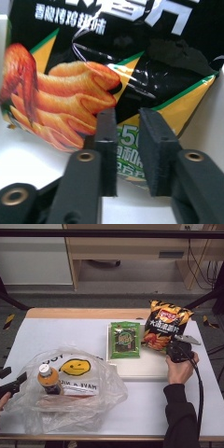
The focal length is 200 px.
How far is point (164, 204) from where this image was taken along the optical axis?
0.143 meters

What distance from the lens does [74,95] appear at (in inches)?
4.75

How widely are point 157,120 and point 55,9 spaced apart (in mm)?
88

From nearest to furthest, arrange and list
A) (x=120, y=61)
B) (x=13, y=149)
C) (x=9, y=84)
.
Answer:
(x=120, y=61)
(x=9, y=84)
(x=13, y=149)

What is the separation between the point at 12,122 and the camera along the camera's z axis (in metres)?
0.158

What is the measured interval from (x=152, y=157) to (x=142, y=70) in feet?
0.173

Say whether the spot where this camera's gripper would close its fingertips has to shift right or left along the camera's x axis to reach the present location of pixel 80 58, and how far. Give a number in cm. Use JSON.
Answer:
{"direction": "left", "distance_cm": 2.6}

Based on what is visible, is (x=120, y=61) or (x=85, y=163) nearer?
(x=85, y=163)

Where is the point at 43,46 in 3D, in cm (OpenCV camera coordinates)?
(-4.2, -4.0, 12.4)

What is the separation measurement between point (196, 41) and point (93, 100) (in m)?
0.063

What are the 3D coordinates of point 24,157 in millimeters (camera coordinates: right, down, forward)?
(-72, 38, 167)

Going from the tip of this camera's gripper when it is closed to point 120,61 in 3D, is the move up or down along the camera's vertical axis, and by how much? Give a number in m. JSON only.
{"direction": "up", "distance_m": 0.035}

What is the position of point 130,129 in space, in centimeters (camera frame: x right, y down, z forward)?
(0.9, 0.8, 9.8)

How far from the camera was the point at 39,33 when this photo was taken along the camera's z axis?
0.123 m

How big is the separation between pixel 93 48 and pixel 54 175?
101mm

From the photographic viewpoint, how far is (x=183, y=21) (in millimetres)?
104

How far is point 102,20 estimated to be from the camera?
0.110m

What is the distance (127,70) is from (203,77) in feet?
0.135

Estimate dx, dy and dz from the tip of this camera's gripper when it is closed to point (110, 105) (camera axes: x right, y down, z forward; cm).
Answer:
(-0.8, -0.9, -1.2)

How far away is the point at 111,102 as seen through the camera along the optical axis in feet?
0.332

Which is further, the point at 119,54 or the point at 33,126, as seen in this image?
the point at 33,126

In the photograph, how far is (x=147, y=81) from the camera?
0.108 meters

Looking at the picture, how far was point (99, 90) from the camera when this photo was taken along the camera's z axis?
0.114 meters

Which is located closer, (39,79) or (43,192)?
(43,192)

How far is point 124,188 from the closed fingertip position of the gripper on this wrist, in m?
0.062

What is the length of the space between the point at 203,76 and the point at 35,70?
10.1cm

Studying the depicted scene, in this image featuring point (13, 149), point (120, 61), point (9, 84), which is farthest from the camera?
point (13, 149)
